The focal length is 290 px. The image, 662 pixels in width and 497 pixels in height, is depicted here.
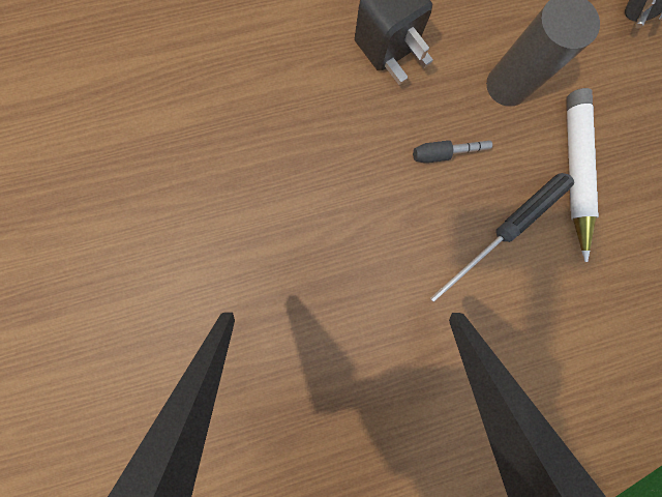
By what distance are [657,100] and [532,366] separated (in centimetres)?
21.8

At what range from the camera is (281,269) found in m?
0.20

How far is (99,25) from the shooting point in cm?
21.1

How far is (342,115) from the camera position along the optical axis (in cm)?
21.0

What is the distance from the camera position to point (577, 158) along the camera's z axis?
0.20 meters

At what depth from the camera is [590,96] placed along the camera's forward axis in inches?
7.96

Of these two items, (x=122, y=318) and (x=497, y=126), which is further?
(x=497, y=126)

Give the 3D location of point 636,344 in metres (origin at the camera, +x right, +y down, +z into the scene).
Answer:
(0.208, 0.065, 0.201)

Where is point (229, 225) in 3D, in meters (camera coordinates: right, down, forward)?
(-0.069, -0.016, 0.200)

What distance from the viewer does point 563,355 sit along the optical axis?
0.20 meters

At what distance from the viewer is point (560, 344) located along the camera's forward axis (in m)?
0.20

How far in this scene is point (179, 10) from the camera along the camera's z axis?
0.21 metres

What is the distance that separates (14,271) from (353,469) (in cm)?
25.4

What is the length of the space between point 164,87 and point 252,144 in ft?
0.24

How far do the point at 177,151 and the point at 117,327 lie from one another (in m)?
0.12
